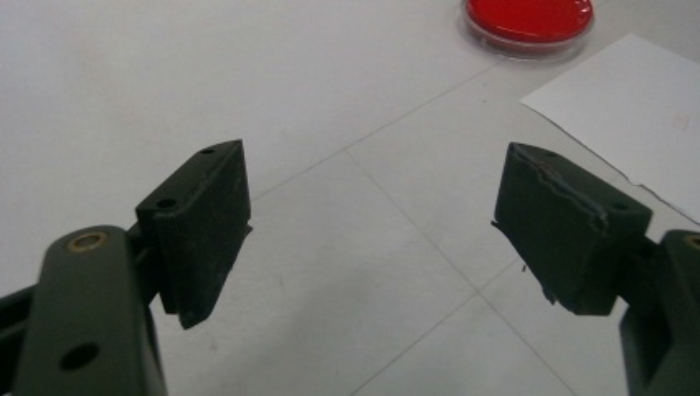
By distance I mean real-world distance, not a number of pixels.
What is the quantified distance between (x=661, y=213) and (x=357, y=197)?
0.132 metres

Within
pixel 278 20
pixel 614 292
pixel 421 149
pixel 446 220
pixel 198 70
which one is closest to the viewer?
pixel 614 292

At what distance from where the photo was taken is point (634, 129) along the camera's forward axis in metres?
0.181

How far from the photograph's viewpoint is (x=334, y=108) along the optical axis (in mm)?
196

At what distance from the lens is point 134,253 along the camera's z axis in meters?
0.074

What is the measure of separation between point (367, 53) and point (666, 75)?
6.77 inches

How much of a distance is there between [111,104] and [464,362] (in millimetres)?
222

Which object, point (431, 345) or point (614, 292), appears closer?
point (614, 292)

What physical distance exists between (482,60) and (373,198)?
0.122 metres

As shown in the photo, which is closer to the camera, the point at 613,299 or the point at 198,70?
the point at 613,299

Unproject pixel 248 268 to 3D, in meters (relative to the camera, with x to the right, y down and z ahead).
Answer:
(-0.040, 0.029, 0.144)

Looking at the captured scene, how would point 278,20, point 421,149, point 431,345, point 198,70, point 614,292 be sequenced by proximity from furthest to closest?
point 278,20
point 198,70
point 421,149
point 431,345
point 614,292

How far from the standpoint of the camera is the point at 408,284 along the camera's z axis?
13.9 cm

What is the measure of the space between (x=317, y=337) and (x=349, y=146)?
0.093 metres

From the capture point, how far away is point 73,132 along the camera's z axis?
0.624 ft

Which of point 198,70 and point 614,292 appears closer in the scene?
point 614,292

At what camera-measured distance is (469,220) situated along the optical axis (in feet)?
0.505

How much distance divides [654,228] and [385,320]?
0.121 m

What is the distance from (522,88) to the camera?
0.657 ft

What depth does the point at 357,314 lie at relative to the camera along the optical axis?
0.133 meters

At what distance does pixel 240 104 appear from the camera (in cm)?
20.0

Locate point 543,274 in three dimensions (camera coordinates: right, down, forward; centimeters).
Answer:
(4.7, 1.9, 8.6)

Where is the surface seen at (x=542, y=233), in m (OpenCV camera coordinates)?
(0.047, 0.009, 0.086)
